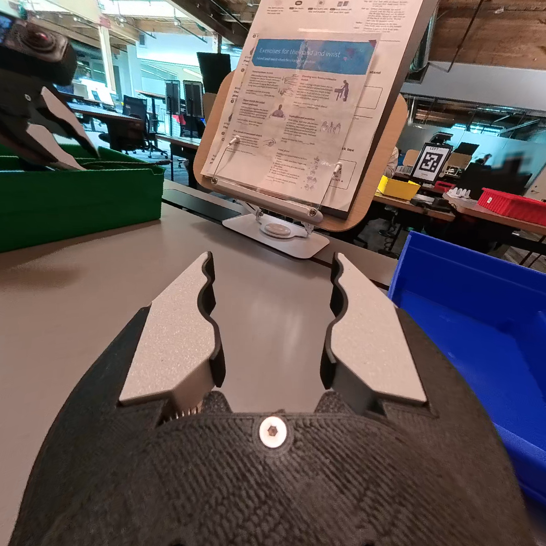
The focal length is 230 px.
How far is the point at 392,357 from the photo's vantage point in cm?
7.0

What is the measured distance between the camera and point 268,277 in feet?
1.215

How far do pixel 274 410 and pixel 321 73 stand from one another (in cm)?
49.8

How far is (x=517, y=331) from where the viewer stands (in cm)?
35.0

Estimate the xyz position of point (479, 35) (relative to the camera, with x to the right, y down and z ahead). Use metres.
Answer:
(3.875, -4.462, 4.297)

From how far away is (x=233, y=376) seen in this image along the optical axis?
0.214 m

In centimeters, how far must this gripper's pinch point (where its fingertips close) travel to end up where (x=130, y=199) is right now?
39.1

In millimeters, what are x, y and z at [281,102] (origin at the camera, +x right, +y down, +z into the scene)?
(16, -299, 403)

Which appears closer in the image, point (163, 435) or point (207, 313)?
point (163, 435)

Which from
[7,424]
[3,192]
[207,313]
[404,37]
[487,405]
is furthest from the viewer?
[404,37]

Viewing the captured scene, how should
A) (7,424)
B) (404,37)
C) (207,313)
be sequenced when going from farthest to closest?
(404,37)
(7,424)
(207,313)

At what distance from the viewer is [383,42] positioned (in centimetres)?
36.6

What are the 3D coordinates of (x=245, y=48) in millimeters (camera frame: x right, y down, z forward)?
(-52, -421, 430)

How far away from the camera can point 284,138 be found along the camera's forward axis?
0.399 meters

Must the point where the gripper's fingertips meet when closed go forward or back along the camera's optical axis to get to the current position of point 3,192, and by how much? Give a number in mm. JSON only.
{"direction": "forward", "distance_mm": 117}

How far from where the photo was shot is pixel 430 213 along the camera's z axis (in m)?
1.335

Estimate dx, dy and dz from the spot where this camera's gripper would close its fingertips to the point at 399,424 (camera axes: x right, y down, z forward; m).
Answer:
(0.030, 0.050, -0.098)

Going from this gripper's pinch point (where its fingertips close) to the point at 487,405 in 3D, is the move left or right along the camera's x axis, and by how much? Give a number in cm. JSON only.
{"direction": "right", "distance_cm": 22.3}

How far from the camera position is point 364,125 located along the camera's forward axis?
0.363 metres

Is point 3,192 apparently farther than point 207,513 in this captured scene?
Yes

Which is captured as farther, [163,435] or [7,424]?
[7,424]

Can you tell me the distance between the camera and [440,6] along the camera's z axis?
3.669 m

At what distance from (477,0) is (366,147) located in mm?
5612

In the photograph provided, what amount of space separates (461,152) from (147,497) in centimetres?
577.3

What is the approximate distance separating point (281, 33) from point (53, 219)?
48.9 centimetres

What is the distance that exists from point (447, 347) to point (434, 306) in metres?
0.103

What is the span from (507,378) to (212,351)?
0.379m
